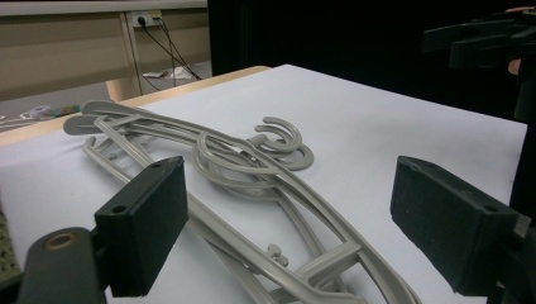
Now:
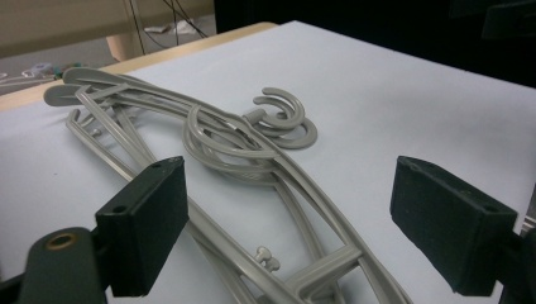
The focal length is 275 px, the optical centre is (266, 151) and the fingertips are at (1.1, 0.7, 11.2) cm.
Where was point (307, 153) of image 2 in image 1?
[305, 174]
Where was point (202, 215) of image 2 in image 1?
[212, 216]
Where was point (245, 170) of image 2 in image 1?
[250, 185]
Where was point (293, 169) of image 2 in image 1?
[295, 182]
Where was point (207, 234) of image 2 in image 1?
[220, 234]
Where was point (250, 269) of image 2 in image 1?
[263, 263]
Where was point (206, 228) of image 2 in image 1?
[218, 228]
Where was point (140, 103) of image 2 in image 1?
[152, 131]
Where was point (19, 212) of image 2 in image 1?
[39, 227]
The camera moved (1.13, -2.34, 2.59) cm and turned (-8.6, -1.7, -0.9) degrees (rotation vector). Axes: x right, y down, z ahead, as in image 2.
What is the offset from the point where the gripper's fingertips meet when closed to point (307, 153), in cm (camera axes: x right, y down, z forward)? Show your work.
In image 1: (305, 174)
Lens distortion: small
Corrected for the turn = (305, 174) rotated by (8.6, 1.7, 0.9) degrees = (313, 133)
Shift in y = 133 - 153 = -20 px
Pixels from centre = 133 - 151 = -18 px
Depth = (focal length * move down - pixels from centre * move ahead) / shift = (275 * (-2.34) - (-18) * 2.59) / (-20) = (-643.5 - (-46.62)) / (-20) = -596.88 / (-20) = 29.8 cm
Right of the camera = (x - centre x) * depth / focal length = (307 - 266) * 29.8 / 275 = 4.4 cm
Down from the camera = (y - centre y) * depth / focal length = (153 - 151) * 29.8 / 275 = 0.2 cm
From the fingertips = (right, down, depth) - fingertips = (4.4, 0.2, 29.8) - (1.1, 0.7, 11.2) = (3.3, -0.5, 18.6) cm
Would closing now pinch that exact spot? no
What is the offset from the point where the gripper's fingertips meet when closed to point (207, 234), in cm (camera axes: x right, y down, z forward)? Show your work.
In image 1: (220, 234)
Lens distortion: small
Corrected for the turn = (220, 234) rotated by (8.6, 1.7, 0.9) degrees = (229, 190)
Shift in y = 190 - 234 = -44 px
Pixels from centre = 190 - 151 = 39 px
Depth = (focal length * move down - pixels from centre * move ahead) / shift = (275 * (-2.34) - 39 * 2.59) / (-44) = (-643.5 - 101.01) / (-44) = -744.51 / (-44) = 16.9 cm
Right of the camera = (x - centre x) * depth / focal length = (207 - 266) * 16.9 / 275 = -3.6 cm
Down from the camera = (y - centre y) * depth / focal length = (234 - 151) * 16.9 / 275 = 5.1 cm
From the fingertips = (right, down, depth) - fingertips = (-3.6, 5.1, 16.9) - (1.1, 0.7, 11.2) = (-4.7, 4.4, 5.7) cm
Would closing now pinch that exact spot? no
